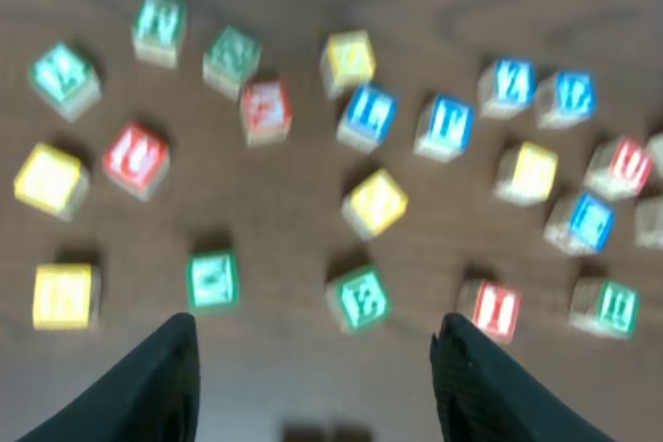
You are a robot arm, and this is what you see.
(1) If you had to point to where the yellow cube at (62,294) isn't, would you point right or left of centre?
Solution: right
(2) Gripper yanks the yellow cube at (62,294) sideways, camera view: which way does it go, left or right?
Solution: right
